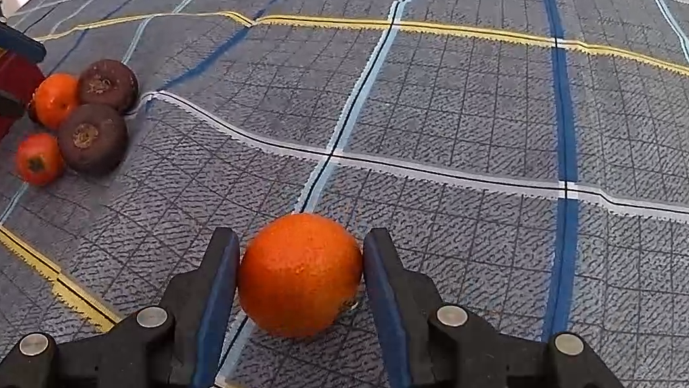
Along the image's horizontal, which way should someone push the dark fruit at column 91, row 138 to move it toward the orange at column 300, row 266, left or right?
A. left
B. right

B. right

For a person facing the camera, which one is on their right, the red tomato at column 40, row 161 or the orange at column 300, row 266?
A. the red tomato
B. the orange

A. the red tomato

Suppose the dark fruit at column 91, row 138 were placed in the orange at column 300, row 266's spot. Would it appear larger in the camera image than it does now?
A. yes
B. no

A. yes

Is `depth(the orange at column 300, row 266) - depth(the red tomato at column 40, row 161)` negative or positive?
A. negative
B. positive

A. negative

